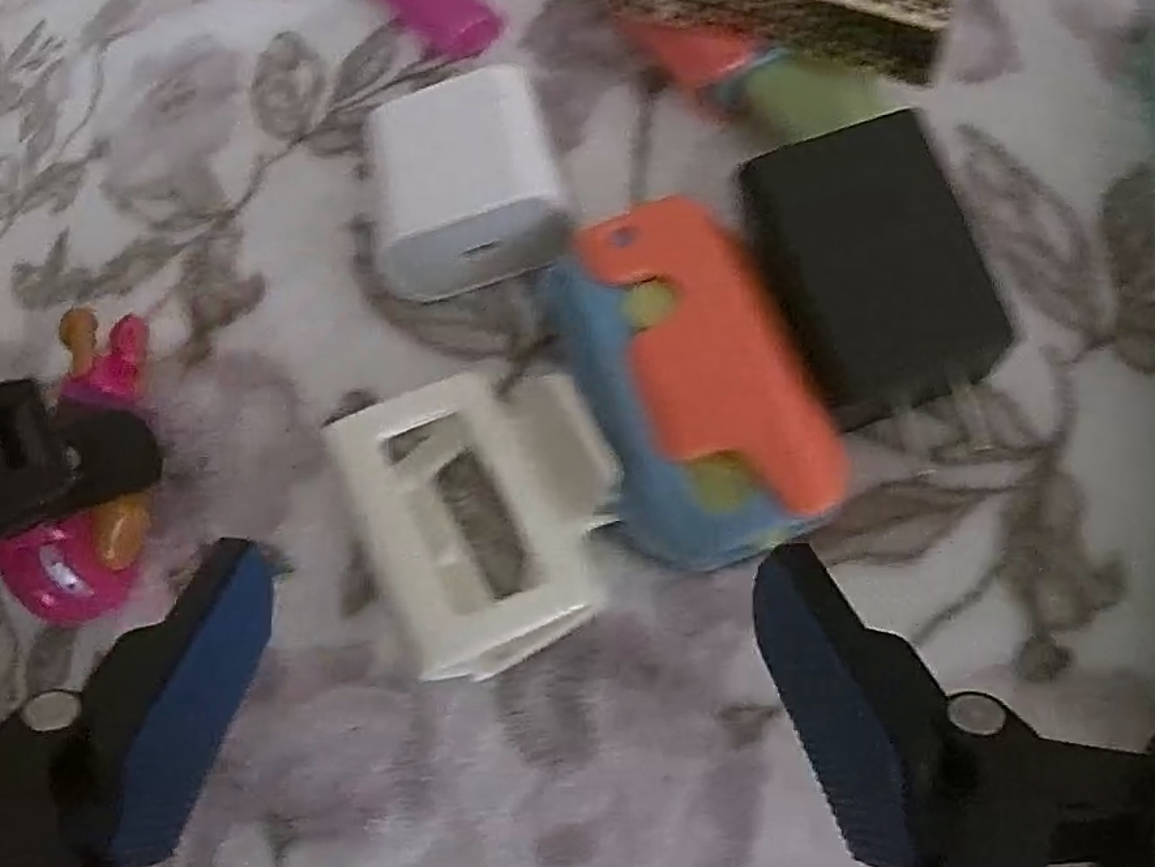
Prompt: If you walked around to the far side and faced the camera, would the black adapter be on your left or right relative to the white charger cube at <466, 186>?
Response: left

Prompt: If a reach ended at the black adapter instead of the white charger cube at <466, 186>, which way must the arm go to fix it, right or left?
Response: left

Prompt: Should the camera swing left or right to carry the gold patterned box at <766, 1> away from the centre of the view?
Response: left

Prompt: Suppose a leash fixed at the camera lets a toy go as far as the pink lighter at most. Could the toy get to the black adapter?
Response: yes

